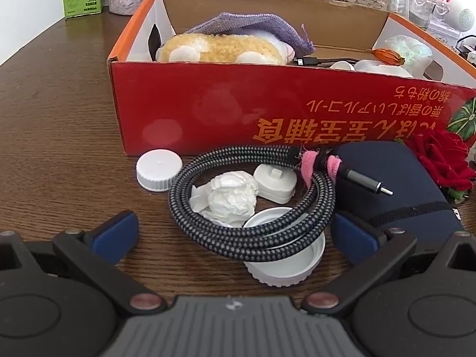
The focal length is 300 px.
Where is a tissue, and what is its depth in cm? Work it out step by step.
Position in the image: (227, 200)
Opposite edges: (191, 191), (255, 202)
Span in pixels = √((255 − 191)² + (202 − 191)²) = 65 px
True span ≈ 3.5 cm
Depth = focal length × true span ÷ span in pixels = 300 × 3.5 ÷ 65 = 16.2 cm
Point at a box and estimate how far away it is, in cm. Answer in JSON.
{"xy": [182, 107], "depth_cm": 17.5}
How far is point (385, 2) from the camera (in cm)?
44.2
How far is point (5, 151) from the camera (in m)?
0.188
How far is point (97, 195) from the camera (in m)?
0.169
